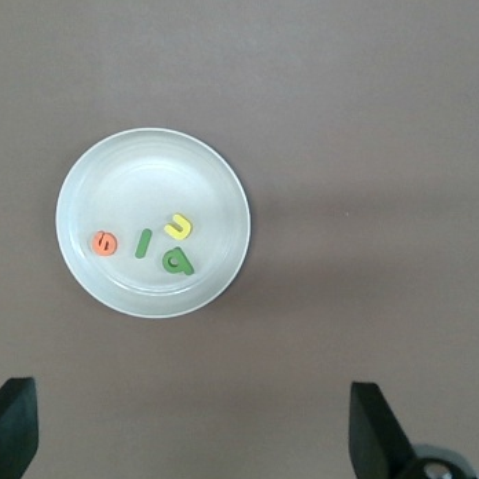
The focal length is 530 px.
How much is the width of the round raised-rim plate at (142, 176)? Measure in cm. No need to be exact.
approximately 20 cm
